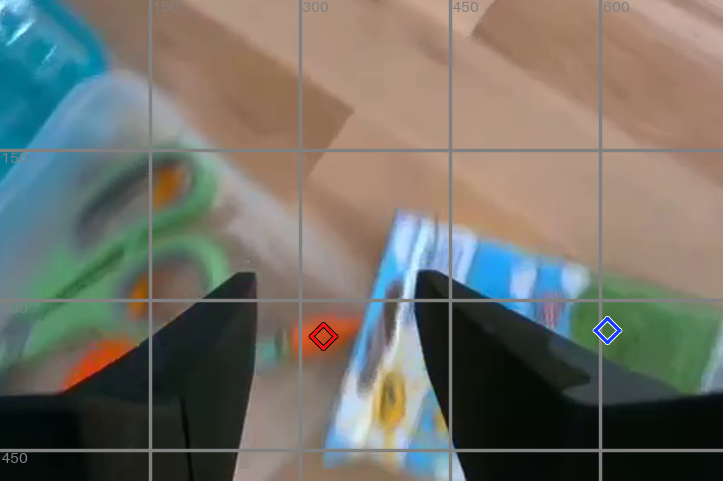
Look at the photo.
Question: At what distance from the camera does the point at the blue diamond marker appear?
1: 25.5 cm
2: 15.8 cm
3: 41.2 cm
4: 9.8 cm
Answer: 2: 15.8 cm

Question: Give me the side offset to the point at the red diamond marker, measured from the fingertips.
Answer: Left: 0.1 cm

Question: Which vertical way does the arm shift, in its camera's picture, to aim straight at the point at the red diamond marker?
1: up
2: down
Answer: 2: down

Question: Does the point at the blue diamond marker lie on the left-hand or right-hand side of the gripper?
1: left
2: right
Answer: 2: right

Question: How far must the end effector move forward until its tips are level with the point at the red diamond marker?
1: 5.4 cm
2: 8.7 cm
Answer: 1: 5.4 cm

